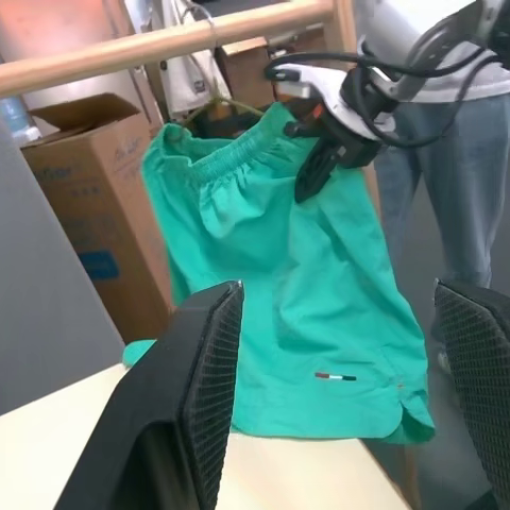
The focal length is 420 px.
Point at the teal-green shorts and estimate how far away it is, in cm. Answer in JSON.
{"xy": [286, 299], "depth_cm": 42.0}
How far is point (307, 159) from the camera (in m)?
0.385
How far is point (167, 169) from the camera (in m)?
0.424
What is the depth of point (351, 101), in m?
0.340
